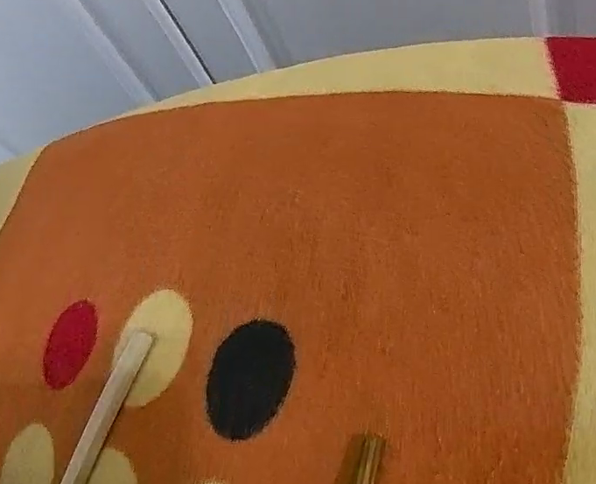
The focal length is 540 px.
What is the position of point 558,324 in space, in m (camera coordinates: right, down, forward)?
(0.067, 0.018, 0.127)

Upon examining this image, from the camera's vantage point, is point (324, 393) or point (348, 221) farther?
point (348, 221)

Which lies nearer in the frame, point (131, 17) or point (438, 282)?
point (438, 282)

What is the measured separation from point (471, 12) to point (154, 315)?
0.429 m

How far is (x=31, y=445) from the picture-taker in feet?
0.547

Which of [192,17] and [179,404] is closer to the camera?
[179,404]

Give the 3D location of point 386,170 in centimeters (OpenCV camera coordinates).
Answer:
(2.9, -2.5, 17.9)

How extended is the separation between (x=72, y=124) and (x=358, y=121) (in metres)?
0.616

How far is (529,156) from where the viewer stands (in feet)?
0.533

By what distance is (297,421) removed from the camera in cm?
13.6

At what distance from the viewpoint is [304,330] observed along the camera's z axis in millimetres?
153

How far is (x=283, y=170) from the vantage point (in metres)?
0.196

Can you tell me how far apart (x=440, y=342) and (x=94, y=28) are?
0.564m

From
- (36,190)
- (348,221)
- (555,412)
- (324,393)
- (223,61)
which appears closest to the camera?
(555,412)

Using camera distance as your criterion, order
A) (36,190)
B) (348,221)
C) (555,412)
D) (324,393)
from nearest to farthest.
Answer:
(555,412) → (324,393) → (348,221) → (36,190)

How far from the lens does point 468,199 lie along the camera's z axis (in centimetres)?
16.0

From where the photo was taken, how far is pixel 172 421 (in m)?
0.150

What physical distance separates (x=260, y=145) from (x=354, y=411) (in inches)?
4.55

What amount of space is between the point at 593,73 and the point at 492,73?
0.129ft

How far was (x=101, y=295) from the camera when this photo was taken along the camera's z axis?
195 mm

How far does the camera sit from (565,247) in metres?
0.139

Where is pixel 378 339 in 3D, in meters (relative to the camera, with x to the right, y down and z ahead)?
(0.022, 0.026, 0.143)

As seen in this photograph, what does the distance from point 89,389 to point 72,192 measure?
11.4 centimetres
